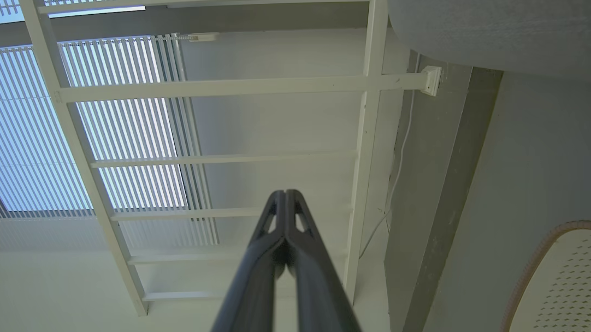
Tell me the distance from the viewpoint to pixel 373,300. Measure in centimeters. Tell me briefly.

The distance from the camera to pixel 373,300 is 105.7 centimeters.

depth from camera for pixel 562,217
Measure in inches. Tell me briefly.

Seen from the camera, pixel 562,217 lies at a depth of 17.3 inches.

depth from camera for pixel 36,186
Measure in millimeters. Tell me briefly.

Pixel 36,186 sits 902 millimeters from the camera.

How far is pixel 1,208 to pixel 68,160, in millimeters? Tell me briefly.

The straight-line distance between pixel 1,208 and pixel 68,160 is 411 millimeters.

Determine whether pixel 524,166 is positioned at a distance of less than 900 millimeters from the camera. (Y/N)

Y

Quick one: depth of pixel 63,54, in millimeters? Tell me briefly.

The camera sees pixel 63,54 at a depth of 670 millimeters.

